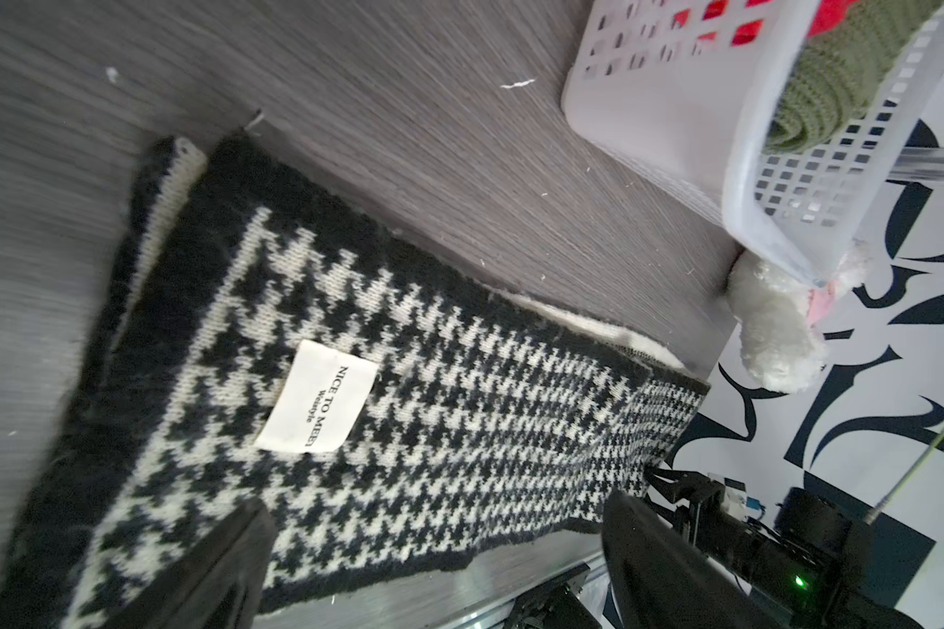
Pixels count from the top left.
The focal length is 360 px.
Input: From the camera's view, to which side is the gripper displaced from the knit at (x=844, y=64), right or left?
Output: left
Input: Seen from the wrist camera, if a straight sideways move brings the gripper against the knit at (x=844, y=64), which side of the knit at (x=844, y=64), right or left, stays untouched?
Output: right
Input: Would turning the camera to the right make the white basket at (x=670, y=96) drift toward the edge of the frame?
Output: no
